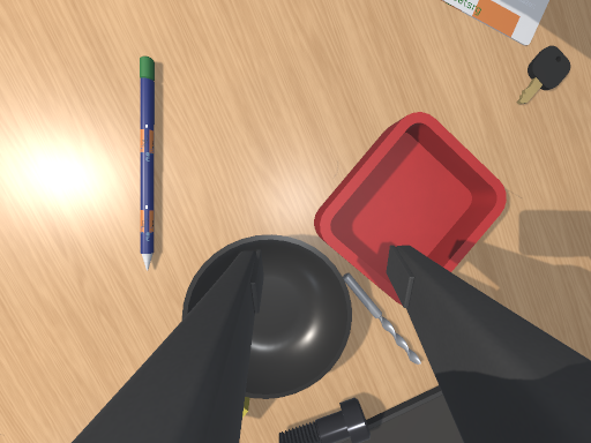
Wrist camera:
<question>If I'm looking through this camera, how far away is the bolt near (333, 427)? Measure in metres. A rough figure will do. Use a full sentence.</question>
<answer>From the viewpoint of this photo, the bolt near (333, 427) is 0.18 m away.</answer>
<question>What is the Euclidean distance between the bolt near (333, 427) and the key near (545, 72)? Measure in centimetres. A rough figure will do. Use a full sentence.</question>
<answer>Going straight from the bolt near (333, 427) to the key near (545, 72) covers 29 cm.</answer>
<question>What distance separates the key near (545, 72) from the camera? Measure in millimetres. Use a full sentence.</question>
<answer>The estimated depth of the key near (545, 72) from the camera is 192 mm.</answer>
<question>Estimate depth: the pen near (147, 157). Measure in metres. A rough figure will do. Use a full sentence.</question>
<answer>In this image, the depth of the pen near (147, 157) is roughly 0.17 m.</answer>
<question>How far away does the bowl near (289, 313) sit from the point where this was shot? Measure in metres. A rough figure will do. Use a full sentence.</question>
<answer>The range from the camera to the bowl near (289, 313) is 0.19 m.</answer>
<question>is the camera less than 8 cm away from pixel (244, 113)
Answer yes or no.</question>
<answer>No</answer>
